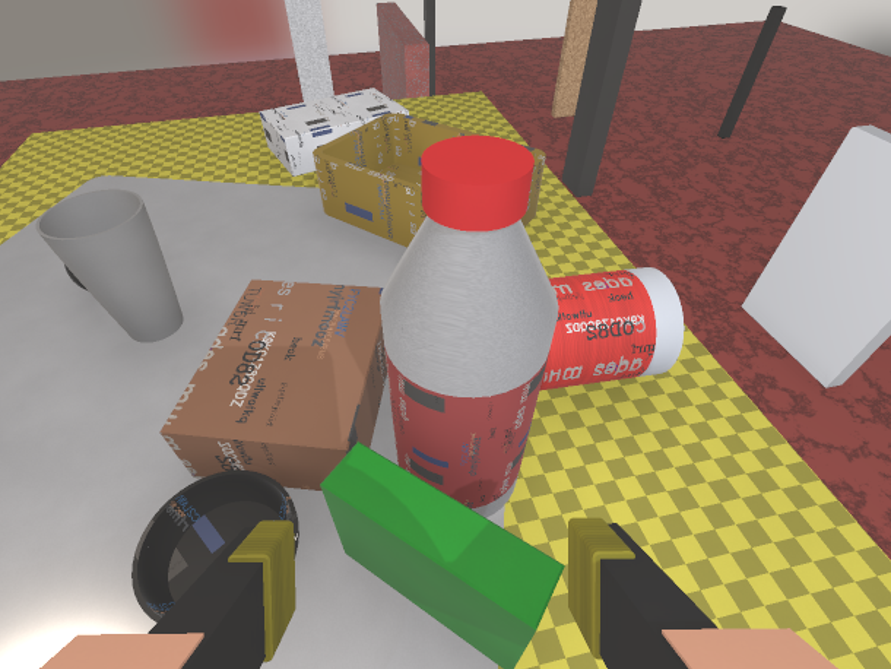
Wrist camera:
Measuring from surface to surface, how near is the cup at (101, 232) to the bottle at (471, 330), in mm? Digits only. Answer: 170
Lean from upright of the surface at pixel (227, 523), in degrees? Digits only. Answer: 90
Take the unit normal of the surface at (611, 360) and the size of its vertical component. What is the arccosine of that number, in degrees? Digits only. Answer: 79
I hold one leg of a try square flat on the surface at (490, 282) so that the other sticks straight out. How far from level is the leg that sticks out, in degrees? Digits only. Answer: 28
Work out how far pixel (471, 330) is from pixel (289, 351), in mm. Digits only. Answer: 133
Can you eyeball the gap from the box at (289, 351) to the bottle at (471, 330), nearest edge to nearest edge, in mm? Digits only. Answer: 16
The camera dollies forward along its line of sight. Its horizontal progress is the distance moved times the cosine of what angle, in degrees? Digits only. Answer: 44
